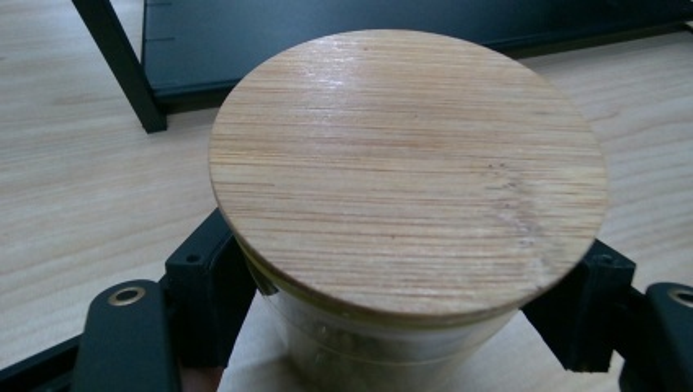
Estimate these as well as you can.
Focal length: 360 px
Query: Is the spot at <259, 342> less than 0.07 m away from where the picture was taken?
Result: no
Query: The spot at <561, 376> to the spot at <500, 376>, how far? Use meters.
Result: About 0.021 m.
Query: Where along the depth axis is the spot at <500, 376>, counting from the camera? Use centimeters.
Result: The depth is 11.9 cm.
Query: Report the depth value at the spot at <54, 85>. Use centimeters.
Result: The depth is 20.2 cm.
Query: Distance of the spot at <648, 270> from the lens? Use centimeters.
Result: Somewhere near 14.6 cm.
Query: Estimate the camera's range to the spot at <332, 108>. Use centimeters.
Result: The camera is 6.5 cm from the spot at <332, 108>.
